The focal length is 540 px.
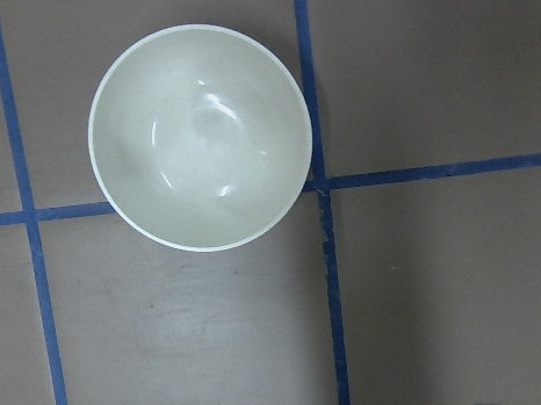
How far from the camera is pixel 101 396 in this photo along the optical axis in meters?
0.454

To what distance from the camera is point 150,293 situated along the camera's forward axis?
44.7 centimetres

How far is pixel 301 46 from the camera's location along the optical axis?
0.429 metres

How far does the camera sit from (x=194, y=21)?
428mm

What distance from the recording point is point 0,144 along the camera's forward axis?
434 millimetres

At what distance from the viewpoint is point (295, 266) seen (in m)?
0.445

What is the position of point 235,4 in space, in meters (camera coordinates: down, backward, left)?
(-0.154, -0.426, 0.028)

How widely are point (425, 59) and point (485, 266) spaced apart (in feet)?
0.570

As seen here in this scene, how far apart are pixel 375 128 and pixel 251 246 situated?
0.138 m

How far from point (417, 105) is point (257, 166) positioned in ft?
0.445

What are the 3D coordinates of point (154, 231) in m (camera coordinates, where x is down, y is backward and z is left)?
(0.021, -0.382, 0.082)

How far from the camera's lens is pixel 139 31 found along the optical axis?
428 mm

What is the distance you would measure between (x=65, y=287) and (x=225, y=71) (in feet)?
0.728

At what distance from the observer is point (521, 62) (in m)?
0.428

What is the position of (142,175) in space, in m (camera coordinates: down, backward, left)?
(-0.021, -0.421, 0.100)

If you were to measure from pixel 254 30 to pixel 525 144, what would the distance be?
0.232 metres

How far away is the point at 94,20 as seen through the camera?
16.79 inches

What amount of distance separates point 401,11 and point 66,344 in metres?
0.384
